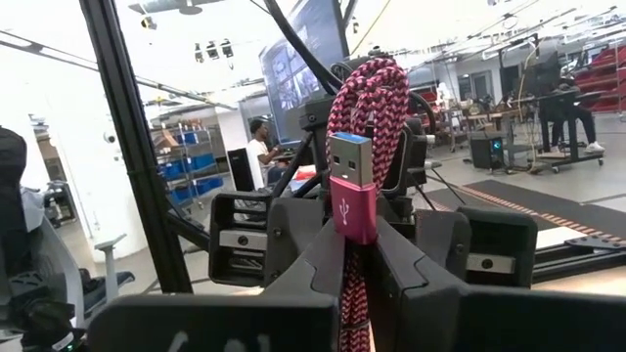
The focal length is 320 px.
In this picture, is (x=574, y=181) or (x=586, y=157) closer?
(x=574, y=181)

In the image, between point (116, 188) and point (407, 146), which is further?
point (116, 188)

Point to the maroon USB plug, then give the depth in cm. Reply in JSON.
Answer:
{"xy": [352, 200], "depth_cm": 8.9}

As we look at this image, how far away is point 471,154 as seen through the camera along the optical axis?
201.17 inches

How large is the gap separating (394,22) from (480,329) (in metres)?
5.24

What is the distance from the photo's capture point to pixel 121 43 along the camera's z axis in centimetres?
45.5

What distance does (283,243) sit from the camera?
0.16 meters

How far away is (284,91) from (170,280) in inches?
34.26

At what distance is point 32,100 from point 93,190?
114.3 centimetres

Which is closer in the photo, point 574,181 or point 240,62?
point 574,181

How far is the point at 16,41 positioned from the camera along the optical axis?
2.97m

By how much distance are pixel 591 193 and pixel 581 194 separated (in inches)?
3.05

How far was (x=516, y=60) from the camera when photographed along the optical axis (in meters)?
4.57

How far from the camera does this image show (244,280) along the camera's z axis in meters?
0.19

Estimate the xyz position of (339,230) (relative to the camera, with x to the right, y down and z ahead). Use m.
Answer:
(0.007, 0.016, 0.095)

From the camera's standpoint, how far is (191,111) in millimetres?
4901

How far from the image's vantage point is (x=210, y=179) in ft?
16.79

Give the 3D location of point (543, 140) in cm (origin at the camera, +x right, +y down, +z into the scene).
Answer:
(323.6, -51.7, 446.0)
